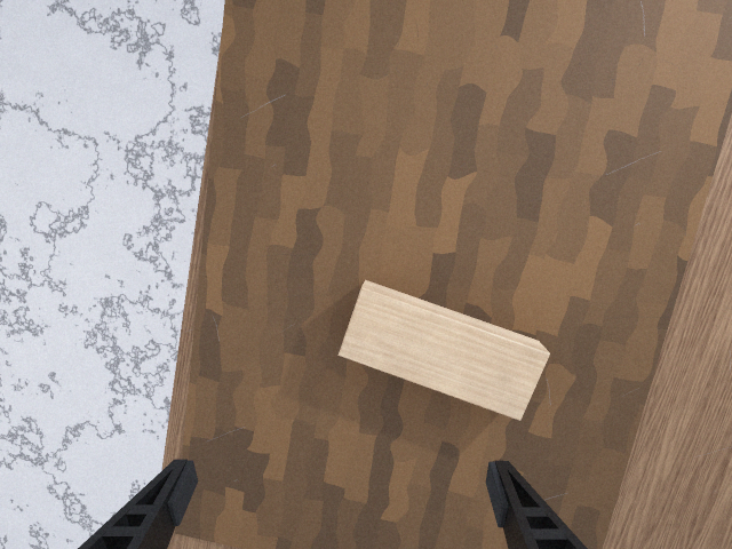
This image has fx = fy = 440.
- Give the depth of pixel x=26, y=116 relative to the camera. [inches]
- 42 inches
- does the block near x=444, y=350 sit further than 5 inches away from the lens
Answer yes or no.
- Yes
- What depth does the camera see pixel x=182, y=114 at in inches?
- 40 inches
- How distant is the block near x=444, y=350 from pixel x=181, y=307 in inches?
- 38 inches
- Has pixel x=638, y=55 got more than 30 inches of space between it and the camera? Answer yes or no.
- No
- the depth at pixel x=606, y=426 in inches?
- 13 inches
- camera to pixel x=231, y=493 distance pls
[inches]
- 15 inches
- In this picture, how far from the camera is pixel x=181, y=307 in inches?
- 44 inches
